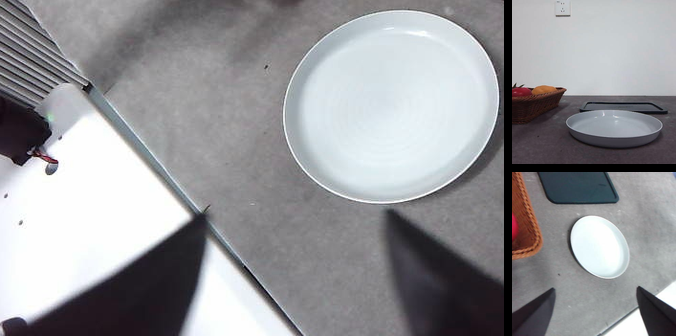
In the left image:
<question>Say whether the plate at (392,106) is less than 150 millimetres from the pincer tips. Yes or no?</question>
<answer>no</answer>
